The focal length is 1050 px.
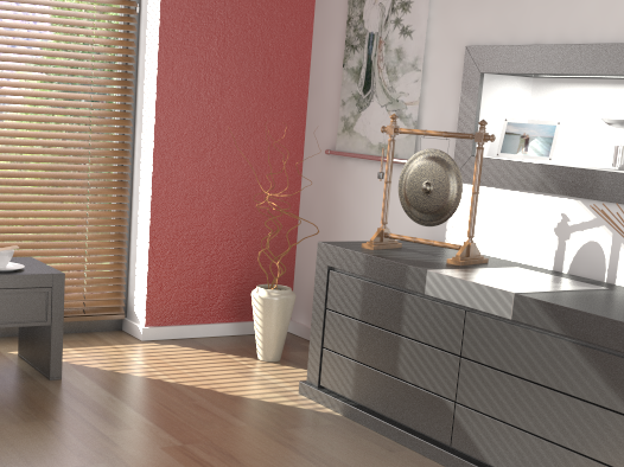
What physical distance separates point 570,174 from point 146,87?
1.98 meters

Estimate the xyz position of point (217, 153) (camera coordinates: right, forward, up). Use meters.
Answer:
(-0.44, 4.88, 0.37)

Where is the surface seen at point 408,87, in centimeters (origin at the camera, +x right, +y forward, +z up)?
(39, 445, 60)

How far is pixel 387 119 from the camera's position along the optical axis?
4569mm

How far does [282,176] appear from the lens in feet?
16.7

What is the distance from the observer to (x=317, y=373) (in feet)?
13.2

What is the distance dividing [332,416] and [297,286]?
4.67 feet

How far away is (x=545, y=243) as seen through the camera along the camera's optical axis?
12.6ft

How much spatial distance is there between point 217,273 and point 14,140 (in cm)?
112

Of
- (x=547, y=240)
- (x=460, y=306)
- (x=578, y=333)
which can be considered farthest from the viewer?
(x=547, y=240)

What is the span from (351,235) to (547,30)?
1.36 m

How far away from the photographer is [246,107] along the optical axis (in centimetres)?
493

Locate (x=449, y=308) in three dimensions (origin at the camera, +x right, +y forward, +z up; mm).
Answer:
(436, 3411, -243)

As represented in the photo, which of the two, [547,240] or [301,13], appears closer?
[547,240]

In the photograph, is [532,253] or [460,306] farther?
[532,253]

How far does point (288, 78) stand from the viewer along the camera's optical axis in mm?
5037

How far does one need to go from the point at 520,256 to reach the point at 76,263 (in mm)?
2051

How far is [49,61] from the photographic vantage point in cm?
457

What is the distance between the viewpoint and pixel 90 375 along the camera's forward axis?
162 inches

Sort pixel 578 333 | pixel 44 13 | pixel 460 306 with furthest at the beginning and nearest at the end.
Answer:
pixel 44 13 → pixel 460 306 → pixel 578 333

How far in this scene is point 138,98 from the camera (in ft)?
15.8

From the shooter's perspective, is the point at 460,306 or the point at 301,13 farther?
the point at 301,13

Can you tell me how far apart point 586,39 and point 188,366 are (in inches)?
78.7
